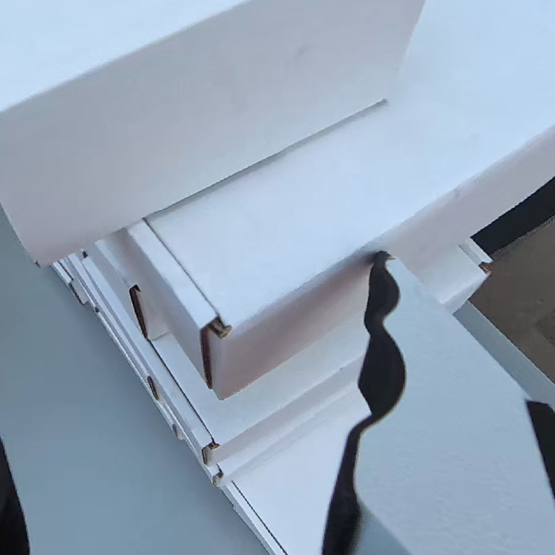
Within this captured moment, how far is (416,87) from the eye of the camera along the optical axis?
17.2 cm

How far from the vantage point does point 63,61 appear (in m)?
0.094

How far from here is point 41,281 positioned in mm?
526

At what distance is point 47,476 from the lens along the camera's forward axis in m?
0.450

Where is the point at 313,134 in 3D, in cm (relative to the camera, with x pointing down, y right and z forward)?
(-3.8, 0.8, 15.8)

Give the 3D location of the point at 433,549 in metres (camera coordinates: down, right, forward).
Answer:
(0.032, 0.017, 0.069)

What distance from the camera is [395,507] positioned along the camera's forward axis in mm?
73

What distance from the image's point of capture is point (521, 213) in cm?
64.9

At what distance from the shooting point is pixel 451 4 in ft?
0.627

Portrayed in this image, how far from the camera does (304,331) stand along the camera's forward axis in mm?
162

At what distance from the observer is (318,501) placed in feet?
1.243
